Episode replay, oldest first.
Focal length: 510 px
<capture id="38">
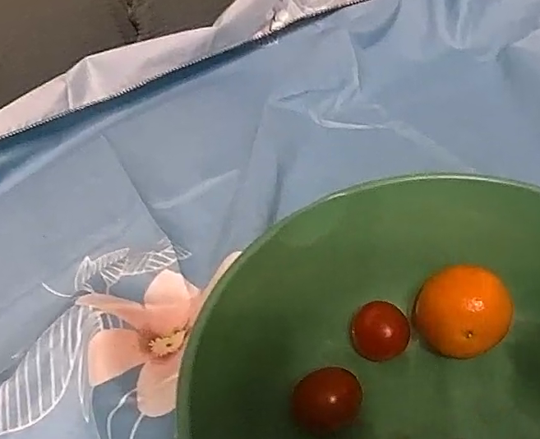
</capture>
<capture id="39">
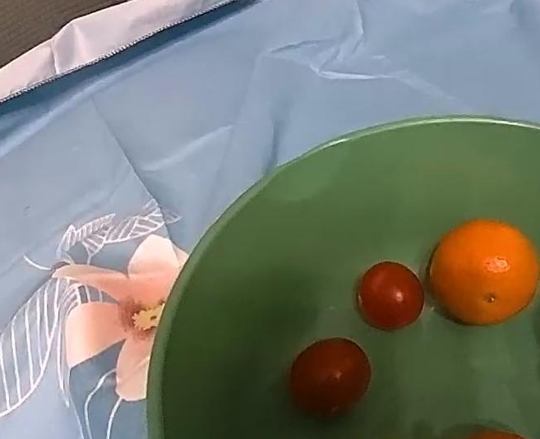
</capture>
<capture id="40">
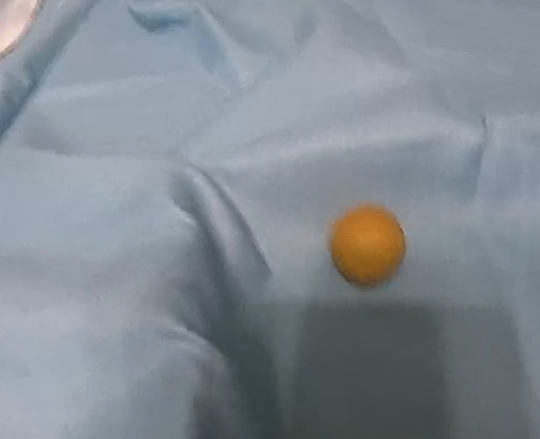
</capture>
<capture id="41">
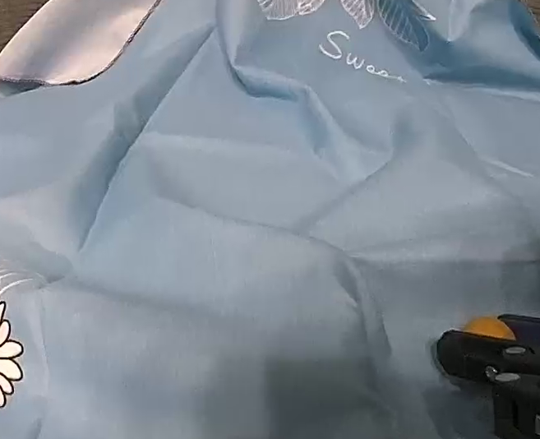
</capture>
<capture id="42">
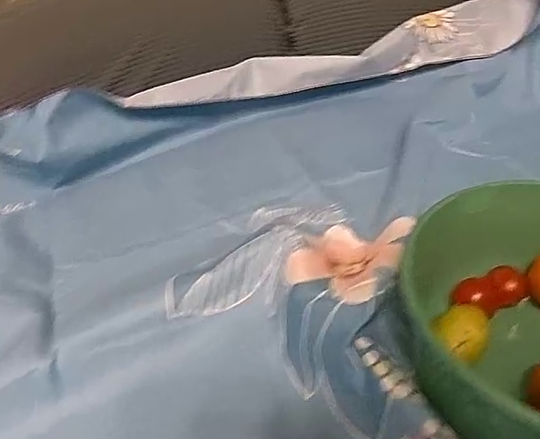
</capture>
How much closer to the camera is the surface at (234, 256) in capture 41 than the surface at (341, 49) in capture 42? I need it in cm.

39.8 centimeters.

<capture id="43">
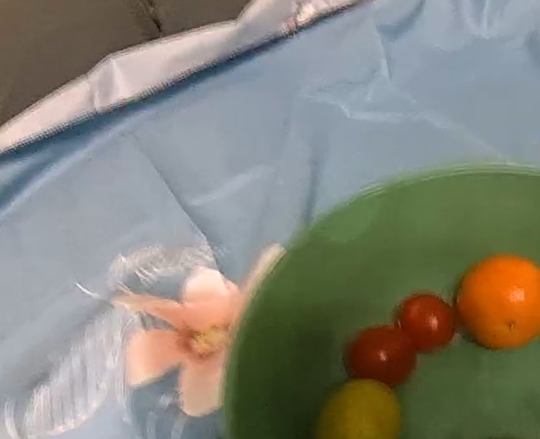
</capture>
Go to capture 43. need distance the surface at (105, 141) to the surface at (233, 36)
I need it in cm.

Around 15.2 centimeters.

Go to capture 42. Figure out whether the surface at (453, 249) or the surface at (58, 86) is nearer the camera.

The surface at (453, 249).

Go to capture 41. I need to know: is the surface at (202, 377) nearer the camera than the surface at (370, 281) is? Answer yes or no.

Yes.

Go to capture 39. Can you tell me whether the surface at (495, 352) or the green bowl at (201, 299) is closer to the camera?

The green bowl at (201, 299).

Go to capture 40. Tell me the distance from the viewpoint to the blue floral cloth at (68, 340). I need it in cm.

Around 13.5 centimeters.

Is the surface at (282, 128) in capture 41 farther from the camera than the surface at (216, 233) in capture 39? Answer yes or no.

Yes.

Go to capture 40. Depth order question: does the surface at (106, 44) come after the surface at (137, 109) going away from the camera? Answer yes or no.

Yes.

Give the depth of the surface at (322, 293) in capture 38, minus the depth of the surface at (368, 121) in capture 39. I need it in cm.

-9.4 centimeters.

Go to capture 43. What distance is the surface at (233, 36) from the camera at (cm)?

Around 46.4 centimeters.

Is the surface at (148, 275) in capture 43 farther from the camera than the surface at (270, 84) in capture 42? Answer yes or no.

No.

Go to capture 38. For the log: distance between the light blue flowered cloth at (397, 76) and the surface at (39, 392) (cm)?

Around 39.6 centimeters.

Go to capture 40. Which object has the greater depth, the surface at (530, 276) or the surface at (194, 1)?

The surface at (194, 1).

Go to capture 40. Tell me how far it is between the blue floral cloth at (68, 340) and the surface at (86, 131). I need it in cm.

Around 14.3 centimeters.

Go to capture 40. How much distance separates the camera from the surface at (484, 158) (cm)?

Around 17.9 centimeters.

